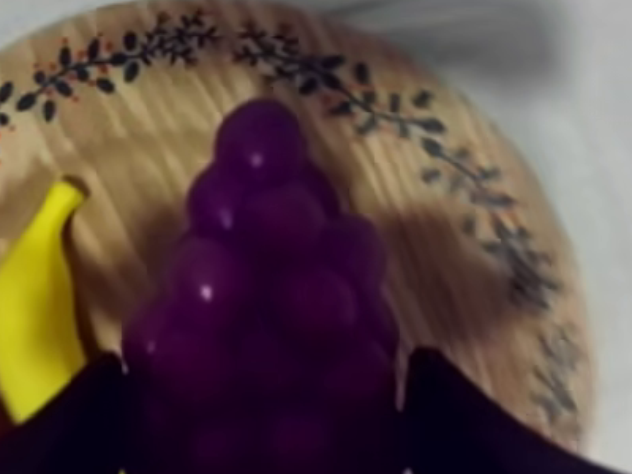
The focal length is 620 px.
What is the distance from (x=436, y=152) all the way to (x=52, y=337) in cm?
14.2

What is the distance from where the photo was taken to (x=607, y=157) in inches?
8.56

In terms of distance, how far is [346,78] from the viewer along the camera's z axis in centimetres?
20.4

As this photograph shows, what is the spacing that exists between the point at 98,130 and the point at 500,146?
0.140m

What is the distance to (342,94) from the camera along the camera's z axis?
0.671ft

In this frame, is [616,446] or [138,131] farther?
[616,446]

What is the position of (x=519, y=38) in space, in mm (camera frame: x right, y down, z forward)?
(76, -74, 213)

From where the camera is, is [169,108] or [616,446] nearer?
[169,108]

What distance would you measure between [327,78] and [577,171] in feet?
0.329

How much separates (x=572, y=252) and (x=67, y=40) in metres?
0.202

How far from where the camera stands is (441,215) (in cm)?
20.9

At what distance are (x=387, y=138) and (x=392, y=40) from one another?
37 millimetres

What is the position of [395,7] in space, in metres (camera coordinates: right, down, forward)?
(0.029, -0.083, 0.210)

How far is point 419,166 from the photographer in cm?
20.8

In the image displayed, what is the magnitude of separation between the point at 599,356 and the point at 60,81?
22.9 cm

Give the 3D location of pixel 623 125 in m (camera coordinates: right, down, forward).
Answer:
(0.121, -0.043, 0.217)

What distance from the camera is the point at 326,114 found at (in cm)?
20.6

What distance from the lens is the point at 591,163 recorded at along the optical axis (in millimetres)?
217

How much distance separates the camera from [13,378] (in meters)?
0.178

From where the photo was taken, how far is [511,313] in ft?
0.693
